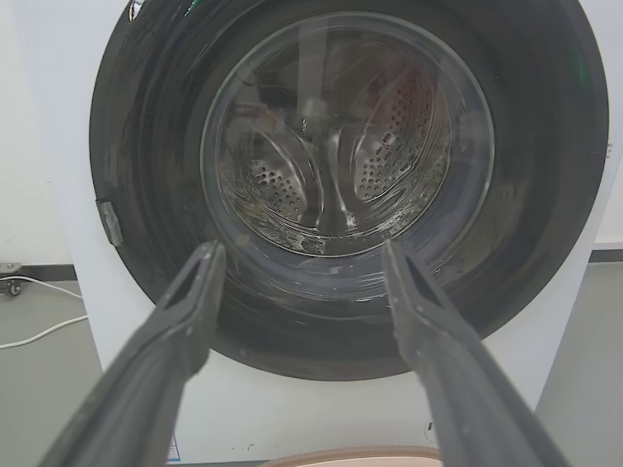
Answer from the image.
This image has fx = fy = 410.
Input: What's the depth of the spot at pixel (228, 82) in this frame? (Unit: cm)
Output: Looks like 38.5 cm.
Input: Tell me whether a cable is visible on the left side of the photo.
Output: Yes, a white cable is visible on the left side.
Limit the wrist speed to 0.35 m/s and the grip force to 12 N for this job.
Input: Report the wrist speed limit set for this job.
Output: The wrist speed limit is 0.35 m/s.
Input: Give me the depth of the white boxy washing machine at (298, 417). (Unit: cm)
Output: The camera is 57.0 cm from the white boxy washing machine at (298, 417).
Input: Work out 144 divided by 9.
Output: 144 divided by 9 is 16.
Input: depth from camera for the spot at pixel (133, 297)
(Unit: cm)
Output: It's about 47.0 cm away.
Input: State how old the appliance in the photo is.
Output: Can't tell from the photo.
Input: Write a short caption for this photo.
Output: Gripper facing a front-loading washing machine
